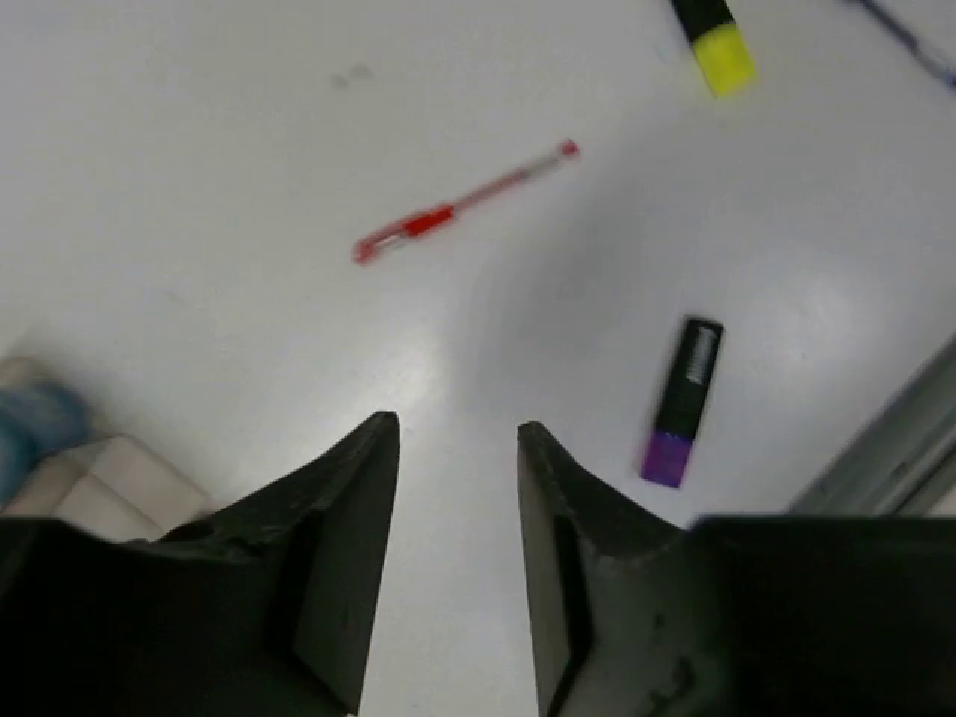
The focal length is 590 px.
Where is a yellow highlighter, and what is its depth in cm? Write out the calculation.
Location: (711, 30)
Edges: (694, 50), (739, 30)
Apparent span = √((739 − 694)² + (50 − 30)²) = 49 px
Real span ≈ 2.7 cm
Distance = focal length × real span / apparent span = 590 × 2.7 / 49 = 32.5 cm
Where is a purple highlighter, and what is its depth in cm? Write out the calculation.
Location: (695, 359)
Edges: (659, 482), (707, 319)
Apparent span = √((707 − 659)² + (482 − 319)²) = 170 px
Real span ≈ 10.4 cm
Distance = focal length × real span / apparent span = 590 × 10.4 / 170 = 36.1 cm
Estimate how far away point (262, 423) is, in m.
0.370
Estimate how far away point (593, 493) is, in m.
0.093
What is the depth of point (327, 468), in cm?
10.5
